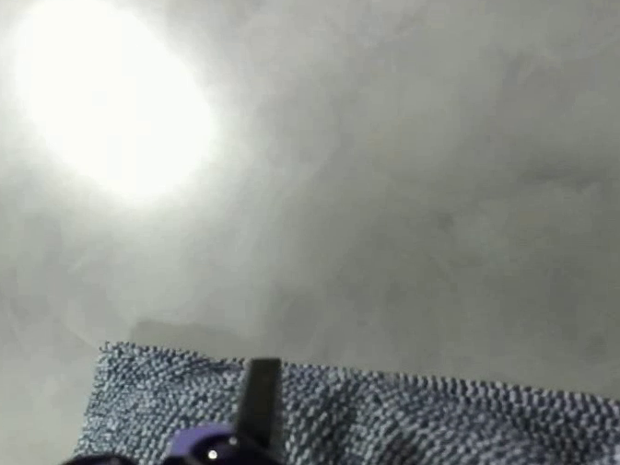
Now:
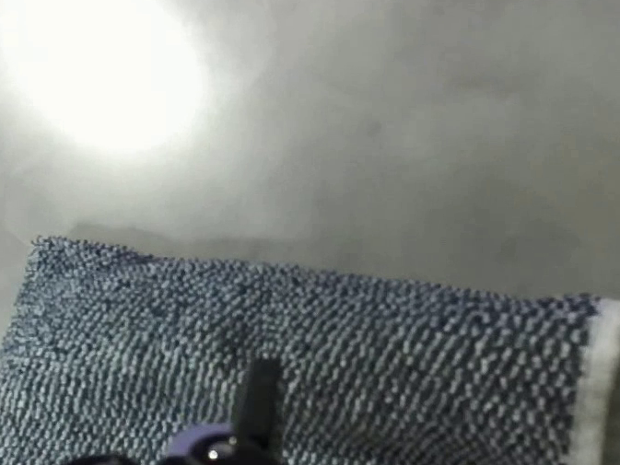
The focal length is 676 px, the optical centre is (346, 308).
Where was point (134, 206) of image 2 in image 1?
[197, 303]
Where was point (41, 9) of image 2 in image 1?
[95, 106]
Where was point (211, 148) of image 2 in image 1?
[275, 243]
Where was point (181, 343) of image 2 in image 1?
hidden
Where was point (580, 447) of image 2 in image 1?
out of view
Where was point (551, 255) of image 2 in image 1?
out of view
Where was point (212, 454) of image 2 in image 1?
on the gripper
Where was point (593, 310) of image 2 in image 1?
out of view
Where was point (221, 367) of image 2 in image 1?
out of view
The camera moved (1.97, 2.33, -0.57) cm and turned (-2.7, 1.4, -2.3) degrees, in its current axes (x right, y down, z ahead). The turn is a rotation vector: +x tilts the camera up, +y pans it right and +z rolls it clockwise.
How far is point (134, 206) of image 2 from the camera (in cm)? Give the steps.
Match in image 1: (197, 303)
Lens distortion: small
Corrected for the turn = (197, 303) rotated by (2.7, -1.4, 2.3) degrees = (180, 265)
Parallax in y = 265 − 206 = 59 px
Pixels from centre = 265 − 308 = -43 px
Depth = (focal length × move down − pixels from centre × move ahead) ÷ parallax = (676 × 2.33 − (-43) × (-0.57)) ÷ 59 = (1575.08 − 24.51) ÷ 59 = 1550.57 ÷ 59 = 26.3 cm
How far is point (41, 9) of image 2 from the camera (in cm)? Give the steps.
Match in image 1: (95, 106)
Lens distortion: small
Corrected for the turn = (95, 106) rotated by (2.7, -1.4, 2.3) degrees = (81, 58)
Parallax in y = 58 − 9 = 49 px
Pixels from centre = 58 − 308 = -250 px
Depth = (focal length × move down − pixels from centre × move ahead) ÷ parallax = (676 × 2.33 − (-250) × (-0.57)) ÷ 49 = (1575.08 − 142.5) ÷ 49 = 1432.58 ÷ 49 = 29.2 cm
